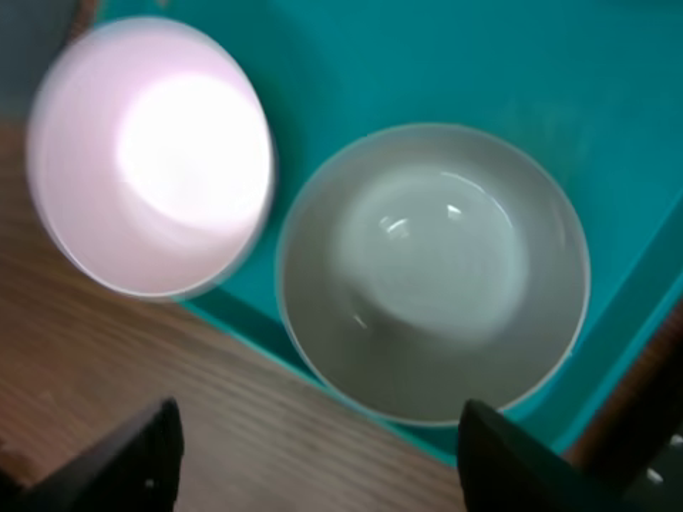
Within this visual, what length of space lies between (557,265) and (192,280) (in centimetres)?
15.7

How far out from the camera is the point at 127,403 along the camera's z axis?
10.90 inches

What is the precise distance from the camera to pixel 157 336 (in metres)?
0.267

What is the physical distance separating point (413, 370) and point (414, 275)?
45 mm

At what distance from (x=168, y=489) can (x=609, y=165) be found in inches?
8.48

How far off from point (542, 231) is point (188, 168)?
16.6 cm

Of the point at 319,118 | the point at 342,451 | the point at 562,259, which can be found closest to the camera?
the point at 562,259

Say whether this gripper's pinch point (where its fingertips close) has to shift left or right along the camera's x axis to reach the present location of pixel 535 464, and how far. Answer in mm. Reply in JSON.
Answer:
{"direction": "right", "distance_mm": 33}

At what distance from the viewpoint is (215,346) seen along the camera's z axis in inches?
10.27

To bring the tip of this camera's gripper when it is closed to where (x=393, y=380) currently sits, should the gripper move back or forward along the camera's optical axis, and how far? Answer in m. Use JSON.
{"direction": "forward", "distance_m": 0.119}

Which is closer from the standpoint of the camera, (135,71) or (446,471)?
(135,71)

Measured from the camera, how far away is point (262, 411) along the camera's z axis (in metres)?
0.261

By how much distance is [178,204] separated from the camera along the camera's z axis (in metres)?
0.228

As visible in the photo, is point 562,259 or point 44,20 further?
point 44,20

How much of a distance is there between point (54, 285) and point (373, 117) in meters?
0.217

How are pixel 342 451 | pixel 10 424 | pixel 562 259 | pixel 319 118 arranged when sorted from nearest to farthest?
1. pixel 562 259
2. pixel 319 118
3. pixel 342 451
4. pixel 10 424

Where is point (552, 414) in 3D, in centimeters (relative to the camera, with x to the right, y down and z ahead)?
(10.0, 7.5, 22.3)

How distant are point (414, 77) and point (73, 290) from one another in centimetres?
23.2

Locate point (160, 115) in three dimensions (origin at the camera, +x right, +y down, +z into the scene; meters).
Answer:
(-0.089, -0.068, 0.220)

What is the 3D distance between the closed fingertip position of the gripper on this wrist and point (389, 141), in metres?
0.135

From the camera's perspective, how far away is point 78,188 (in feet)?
0.720

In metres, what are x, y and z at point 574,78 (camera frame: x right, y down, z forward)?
(0.103, -0.079, 0.209)

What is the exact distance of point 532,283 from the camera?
0.206 metres

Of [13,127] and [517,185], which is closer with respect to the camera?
[517,185]

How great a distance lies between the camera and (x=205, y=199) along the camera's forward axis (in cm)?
22.5

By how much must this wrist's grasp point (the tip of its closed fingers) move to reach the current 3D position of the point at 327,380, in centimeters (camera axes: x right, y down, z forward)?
(-0.1, 1.8, 10.0)

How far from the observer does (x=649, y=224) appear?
212mm
